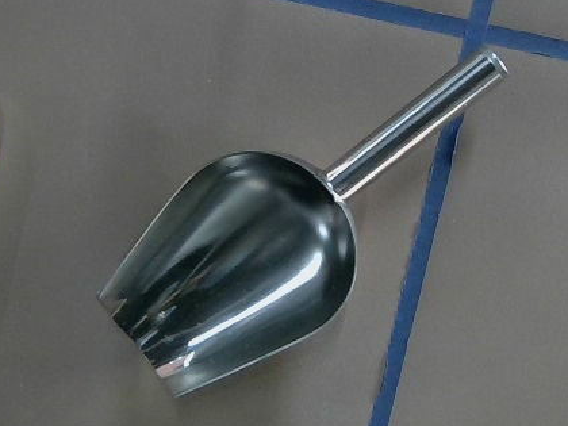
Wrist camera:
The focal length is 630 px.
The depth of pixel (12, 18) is 351 millimeters.
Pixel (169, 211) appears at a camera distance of 315 millimeters.
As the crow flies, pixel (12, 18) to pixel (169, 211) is 148 millimeters.
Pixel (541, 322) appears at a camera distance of 331 millimeters.
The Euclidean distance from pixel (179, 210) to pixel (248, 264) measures 44 millimeters.
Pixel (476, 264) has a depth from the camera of 332 millimeters.
